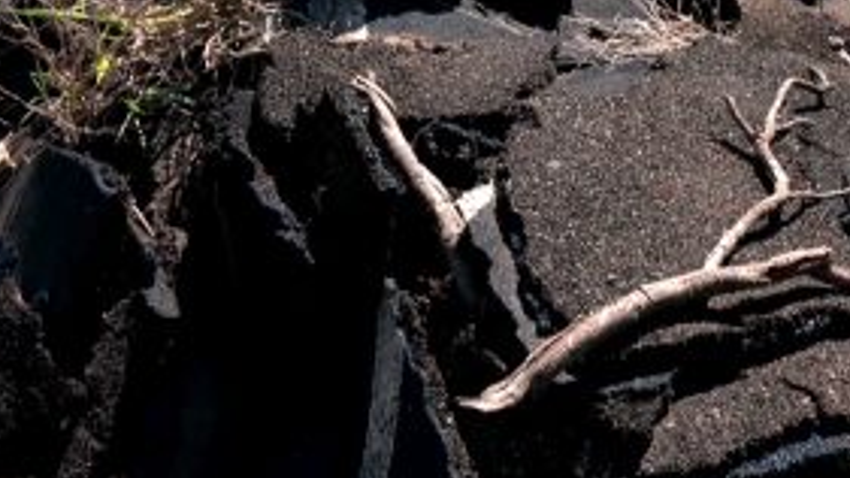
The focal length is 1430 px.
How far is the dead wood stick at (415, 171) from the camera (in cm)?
261.7
